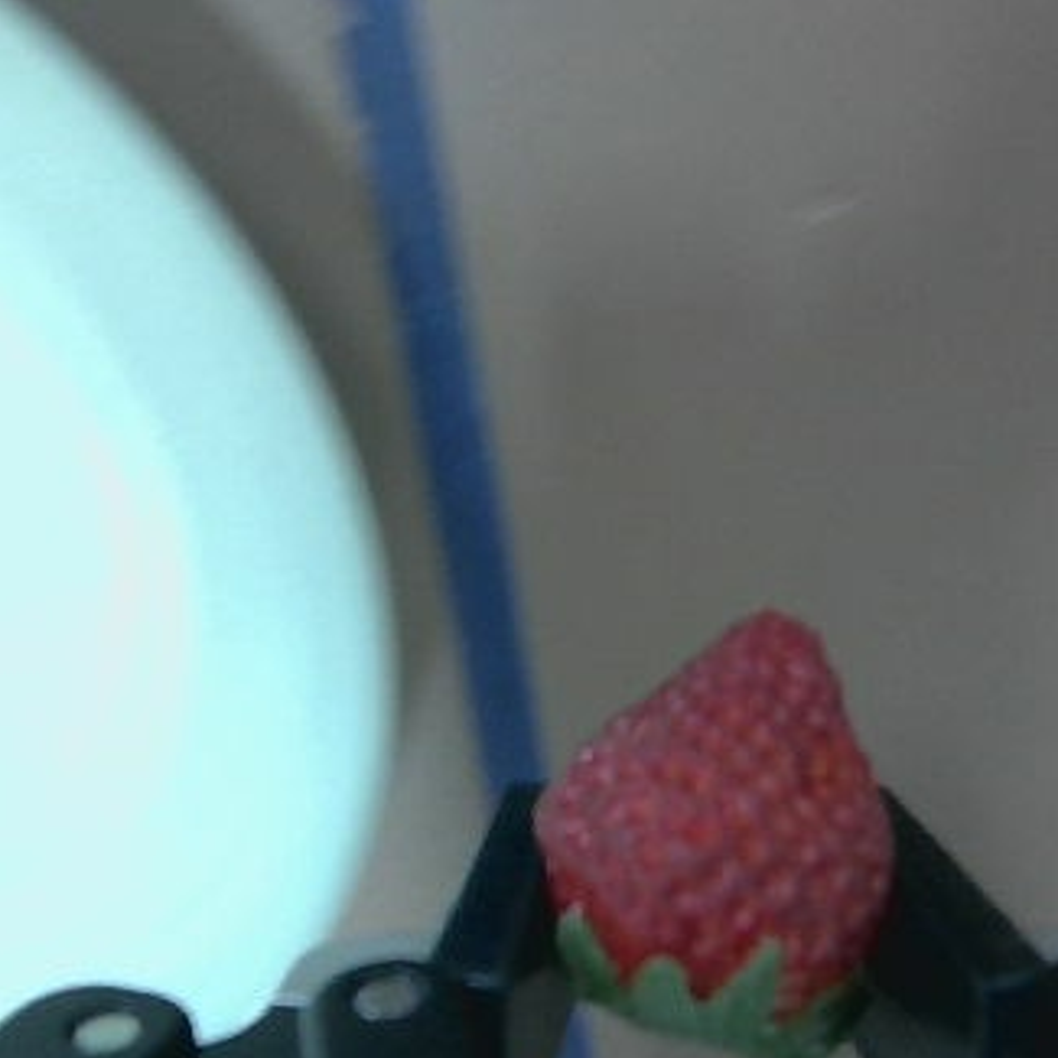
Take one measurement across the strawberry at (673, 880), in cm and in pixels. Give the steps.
Actual size ~ 2.8 cm
Opposite edges: (558, 926), (879, 800)
Size in pixels = sqrt((879 - 558)**2 + (926 - 800)**2) = 345 px
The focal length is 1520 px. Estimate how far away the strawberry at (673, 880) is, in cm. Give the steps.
Depth = focal length * actual size / size in pixels = 1520 * 2.8 / 345 = 12.3 cm
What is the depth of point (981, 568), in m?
0.19
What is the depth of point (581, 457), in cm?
18.9
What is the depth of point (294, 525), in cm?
19.2
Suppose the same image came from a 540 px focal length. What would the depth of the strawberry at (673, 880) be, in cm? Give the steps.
Depth = focal length * actual size / size in pixels = 540 * 2.8 / 345 = 4.4 cm
